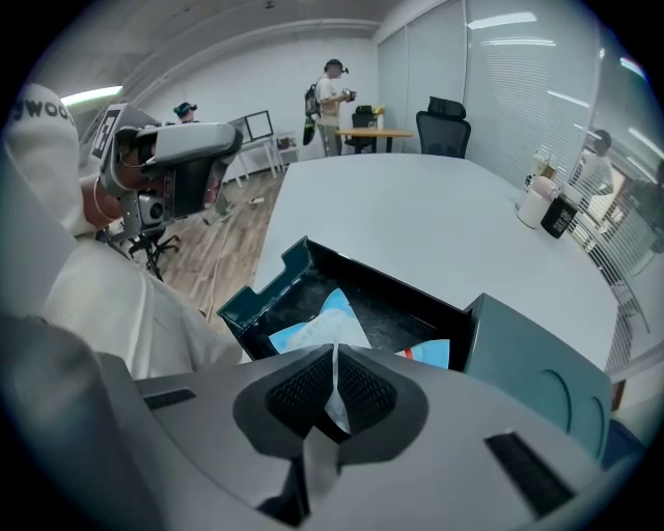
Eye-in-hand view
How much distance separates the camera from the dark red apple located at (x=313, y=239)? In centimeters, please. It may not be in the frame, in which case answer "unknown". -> unknown
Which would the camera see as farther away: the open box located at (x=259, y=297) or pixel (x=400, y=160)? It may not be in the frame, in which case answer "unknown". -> Pixel (x=400, y=160) is farther.
